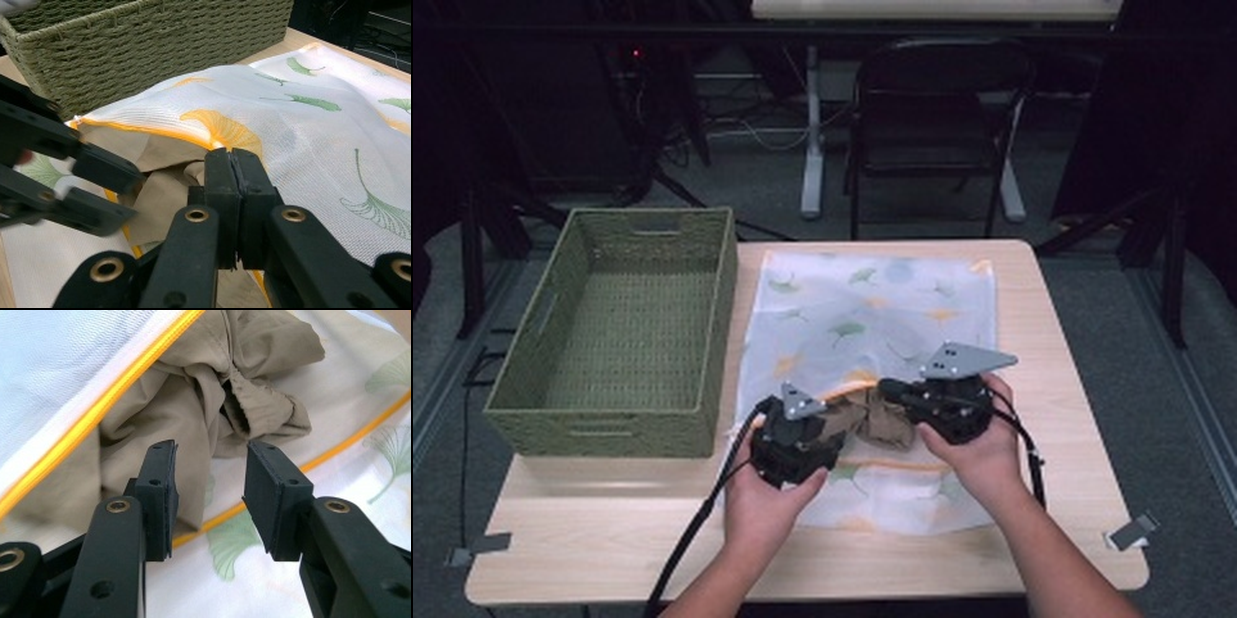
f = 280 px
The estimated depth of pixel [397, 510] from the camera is 7.6 inches.
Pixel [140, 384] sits 5.5 inches from the camera.
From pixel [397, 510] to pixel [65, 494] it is 8.1 inches.
